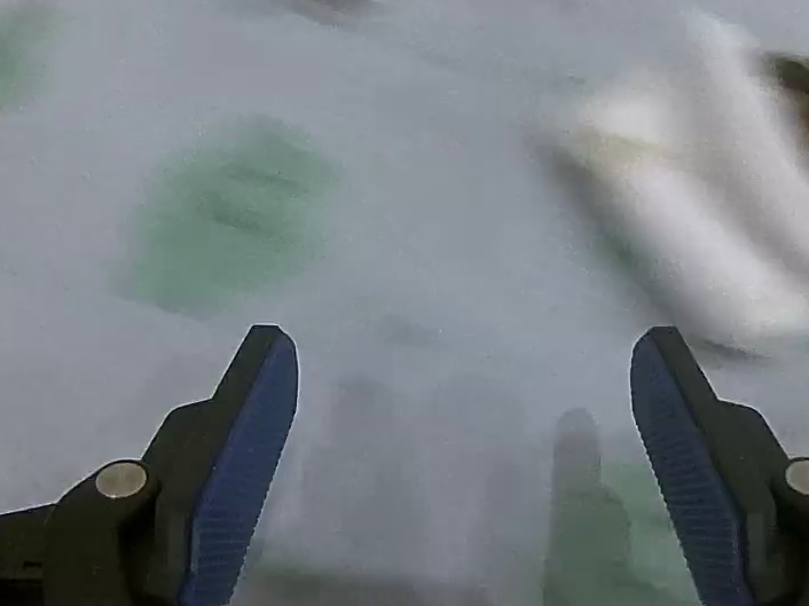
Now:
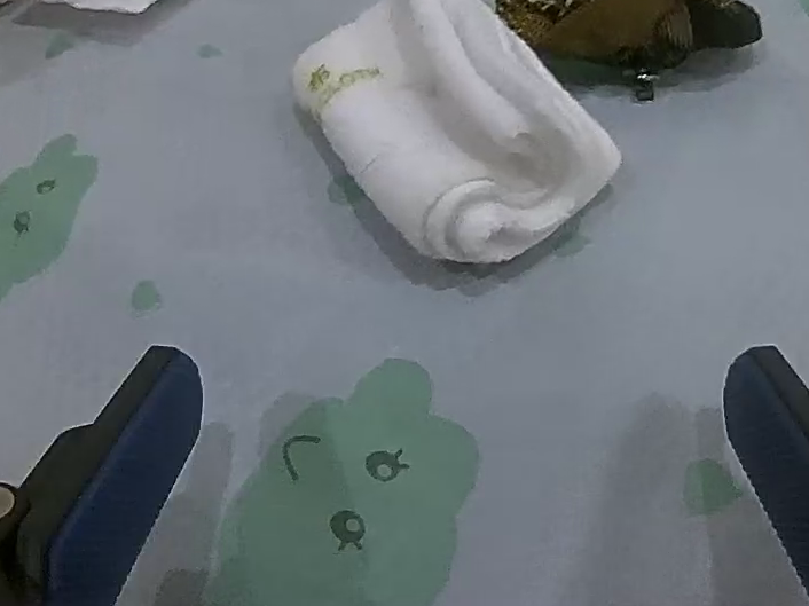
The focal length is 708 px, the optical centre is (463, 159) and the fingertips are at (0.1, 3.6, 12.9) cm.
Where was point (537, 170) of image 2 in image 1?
out of view
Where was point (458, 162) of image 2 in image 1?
[750, 260]
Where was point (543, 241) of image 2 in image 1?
[806, 342]
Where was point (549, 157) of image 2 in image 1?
out of view
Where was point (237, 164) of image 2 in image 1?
[497, 203]
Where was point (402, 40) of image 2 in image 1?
[691, 124]
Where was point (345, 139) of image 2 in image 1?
[642, 212]
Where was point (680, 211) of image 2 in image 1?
out of view
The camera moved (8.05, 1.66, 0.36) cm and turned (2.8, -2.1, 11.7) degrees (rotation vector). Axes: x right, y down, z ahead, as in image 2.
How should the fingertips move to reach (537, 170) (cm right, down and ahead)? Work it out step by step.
Same point in image 1: out of view, so can't triangulate
Estimated depth ≈ 14.8 cm
Right of the camera = (x − centre x) × depth / focal length = (537 − 463) × 14.8 / 708 = 1.5 cm
Down from the camera = (y − centre y) × depth / focal length = (170 − 159) × 14.8 / 708 = 0.2 cm
Offset = (right, down, depth) − fingertips = (1.5, 0.2, 14.8) − (0.1, 3.6, 12.9) = (1.4, -3.4, 1.9) cm
Is that point where the fingertips would close? no
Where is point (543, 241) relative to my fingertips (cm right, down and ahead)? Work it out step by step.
Same point in image 1: (806, 342)
Lens distortion: too large to triangulate
Estimated depth ≈ 16.2 cm
Right of the camera = (x − centre x) × depth / focal length = (543 − 463) × 16.2 / 708 = 1.8 cm
Down from the camera = (y − centre y) × depth / focal length = (241 − 159) × 16.2 / 708 = 1.9 cm
Offset = (right, down, depth) − fingertips = (1.8, 1.9, 16.2) − (0.1, 3.6, 12.9) = (1.7, -1.7, 3.3) cm
Is that point where the fingertips would close? no
